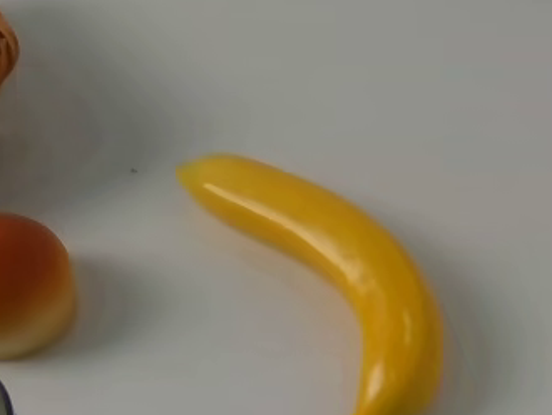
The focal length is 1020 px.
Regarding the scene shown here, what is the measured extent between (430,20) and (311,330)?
0.795ft

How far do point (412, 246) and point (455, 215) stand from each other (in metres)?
0.031

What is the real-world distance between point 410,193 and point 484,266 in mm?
60

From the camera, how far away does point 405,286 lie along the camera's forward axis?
0.441m

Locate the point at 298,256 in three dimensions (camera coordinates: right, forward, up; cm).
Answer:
(1.1, 48.8, -2.4)

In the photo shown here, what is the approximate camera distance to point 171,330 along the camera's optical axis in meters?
0.473

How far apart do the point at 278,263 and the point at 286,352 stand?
53mm

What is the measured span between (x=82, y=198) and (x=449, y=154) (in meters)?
0.193

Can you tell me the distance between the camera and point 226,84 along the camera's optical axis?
0.592m

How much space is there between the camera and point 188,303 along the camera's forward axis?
48.3 cm

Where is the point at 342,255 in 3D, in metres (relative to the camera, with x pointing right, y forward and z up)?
(0.030, 0.462, -0.022)

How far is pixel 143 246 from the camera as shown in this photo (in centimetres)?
51.0

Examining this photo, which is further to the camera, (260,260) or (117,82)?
(117,82)

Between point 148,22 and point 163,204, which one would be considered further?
point 148,22

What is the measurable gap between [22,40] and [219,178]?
192 millimetres

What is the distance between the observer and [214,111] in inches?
22.70

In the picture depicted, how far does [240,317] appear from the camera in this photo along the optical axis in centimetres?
47.6

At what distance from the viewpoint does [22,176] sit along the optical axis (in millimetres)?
549

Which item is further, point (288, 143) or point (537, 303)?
point (288, 143)

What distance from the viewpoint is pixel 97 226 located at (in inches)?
20.51

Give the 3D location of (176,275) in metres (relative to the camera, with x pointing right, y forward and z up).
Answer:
(-0.048, 0.496, -0.033)
